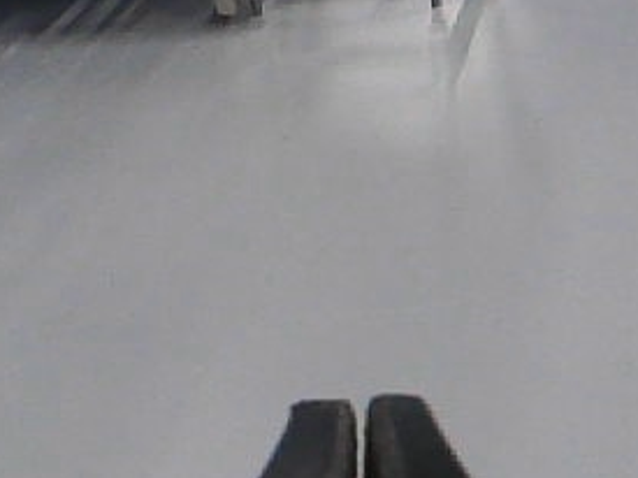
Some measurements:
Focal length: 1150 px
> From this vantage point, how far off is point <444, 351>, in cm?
166.2 cm
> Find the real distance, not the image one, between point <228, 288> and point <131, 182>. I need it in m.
0.459 m
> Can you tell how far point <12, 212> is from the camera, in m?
2.227 m
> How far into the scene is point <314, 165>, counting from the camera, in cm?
216.8 cm
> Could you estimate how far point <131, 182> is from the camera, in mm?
2241 mm
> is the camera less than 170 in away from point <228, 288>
yes
